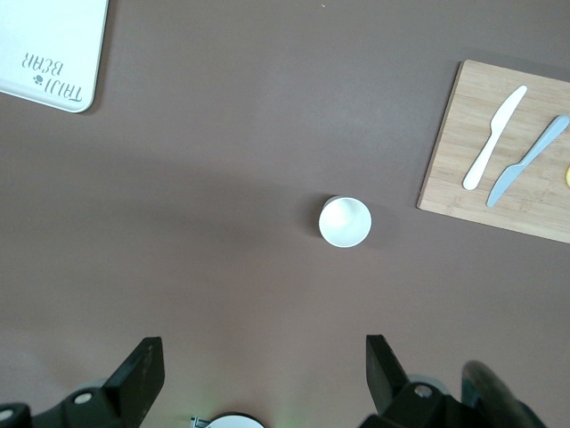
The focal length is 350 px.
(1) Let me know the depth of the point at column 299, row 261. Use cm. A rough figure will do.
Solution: In camera coordinates, the point at column 299, row 261 has a depth of 61 cm.
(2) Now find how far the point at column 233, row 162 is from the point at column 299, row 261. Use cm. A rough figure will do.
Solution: The Euclidean distance from the point at column 299, row 261 to the point at column 233, row 162 measures 21 cm.
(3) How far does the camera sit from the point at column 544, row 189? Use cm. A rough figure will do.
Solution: From where the picture was taken, the point at column 544, row 189 is about 56 cm away.
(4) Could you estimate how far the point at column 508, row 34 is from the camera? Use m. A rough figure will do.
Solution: From the viewpoint of this photo, the point at column 508, row 34 is 0.52 m away.
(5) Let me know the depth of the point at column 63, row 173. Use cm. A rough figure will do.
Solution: Relative to the camera, the point at column 63, row 173 sits at a depth of 59 cm.
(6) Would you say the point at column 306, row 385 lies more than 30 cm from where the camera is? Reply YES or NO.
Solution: YES
